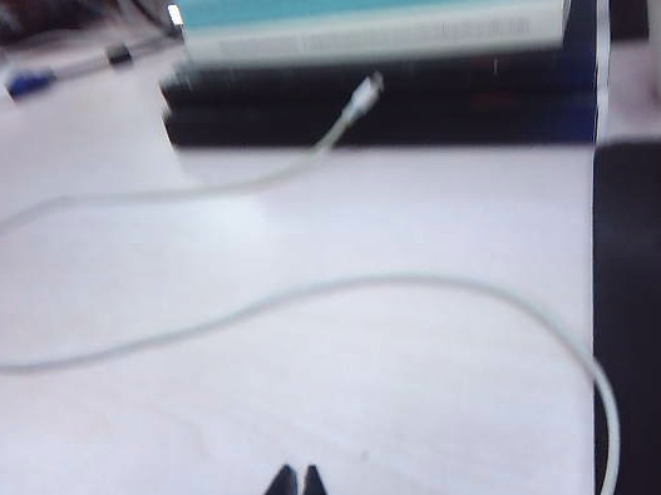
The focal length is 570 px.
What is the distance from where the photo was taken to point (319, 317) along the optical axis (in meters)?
0.27

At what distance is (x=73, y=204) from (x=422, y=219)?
9.64 inches

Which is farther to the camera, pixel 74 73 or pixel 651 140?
pixel 74 73

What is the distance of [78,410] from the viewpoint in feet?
0.84

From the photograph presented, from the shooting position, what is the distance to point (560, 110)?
1.039 feet

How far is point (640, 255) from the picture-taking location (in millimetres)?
249

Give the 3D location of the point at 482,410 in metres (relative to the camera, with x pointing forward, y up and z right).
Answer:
(0.212, -0.061, 0.057)

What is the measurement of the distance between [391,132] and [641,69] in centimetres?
17.5

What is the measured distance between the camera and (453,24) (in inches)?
13.19

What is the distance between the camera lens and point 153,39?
64.5 cm

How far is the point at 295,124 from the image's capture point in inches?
14.98

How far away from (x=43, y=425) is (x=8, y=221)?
200 millimetres

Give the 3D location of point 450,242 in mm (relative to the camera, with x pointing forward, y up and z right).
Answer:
(287, 3, 61)

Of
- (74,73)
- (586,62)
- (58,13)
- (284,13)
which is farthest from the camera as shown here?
(58,13)

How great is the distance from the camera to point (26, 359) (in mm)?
292

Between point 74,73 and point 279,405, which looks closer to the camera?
point 279,405

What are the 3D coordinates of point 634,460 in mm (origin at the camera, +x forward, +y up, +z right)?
(183, -70, 100)

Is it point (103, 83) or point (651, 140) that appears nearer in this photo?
point (651, 140)

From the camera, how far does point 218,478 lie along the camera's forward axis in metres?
0.22

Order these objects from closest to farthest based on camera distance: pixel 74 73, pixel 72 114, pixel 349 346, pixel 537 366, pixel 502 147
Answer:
pixel 537 366
pixel 349 346
pixel 502 147
pixel 72 114
pixel 74 73

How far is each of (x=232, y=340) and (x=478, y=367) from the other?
114mm

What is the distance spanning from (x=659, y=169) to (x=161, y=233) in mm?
281

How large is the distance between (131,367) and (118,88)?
14.46 inches
